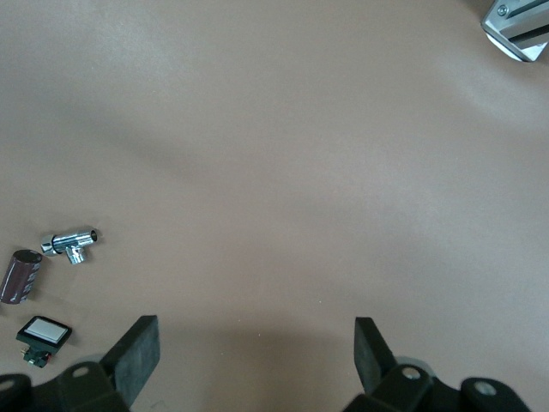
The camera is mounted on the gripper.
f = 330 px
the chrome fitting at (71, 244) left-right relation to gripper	Left
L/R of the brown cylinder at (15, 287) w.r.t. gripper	Left
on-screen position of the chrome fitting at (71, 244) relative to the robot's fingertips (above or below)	Above
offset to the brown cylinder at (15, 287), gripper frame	Left 0.304 m / down 0.051 m / forward 0.228 m
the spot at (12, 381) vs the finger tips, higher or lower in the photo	Lower
